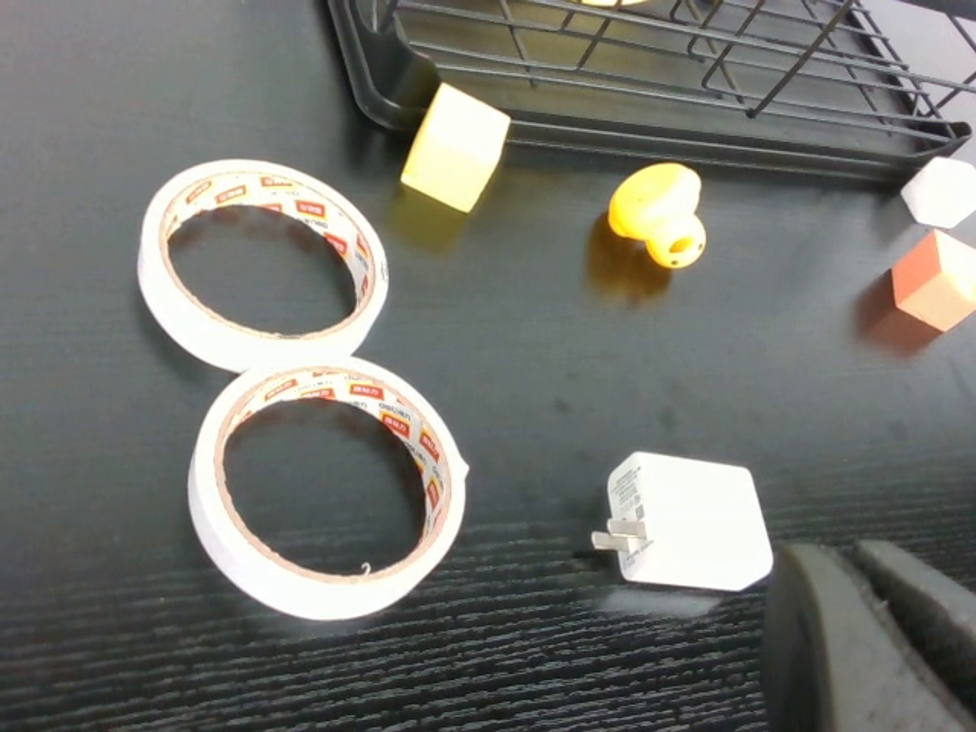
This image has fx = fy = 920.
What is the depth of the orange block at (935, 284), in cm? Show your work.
Real size ≈ 5.3 cm
Edges: (919, 318), (957, 241)
Size in the image = √((957 − 919)² + (318 − 241)²) = 86 px
Distance from the camera = focal length × real size ÷ size in the image = 920 × 5.3 ÷ 86 = 56.7 cm
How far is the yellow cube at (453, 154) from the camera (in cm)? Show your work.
Real size ≈ 5.1 cm
Edges: (432, 197), (480, 102)
Size in the image = √((480 − 432)² + (197 − 102)²) = 106 px
Distance from the camera = focal length × real size ÷ size in the image = 920 × 5.1 ÷ 106 = 44.3 cm
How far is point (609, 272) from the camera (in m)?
0.476
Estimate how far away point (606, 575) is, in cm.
37.1
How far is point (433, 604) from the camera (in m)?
0.336
